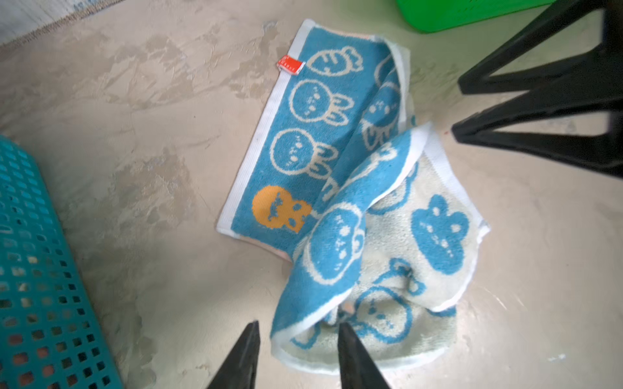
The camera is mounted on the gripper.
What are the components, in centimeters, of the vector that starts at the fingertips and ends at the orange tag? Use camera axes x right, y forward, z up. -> -1.1, 15.2, 18.2
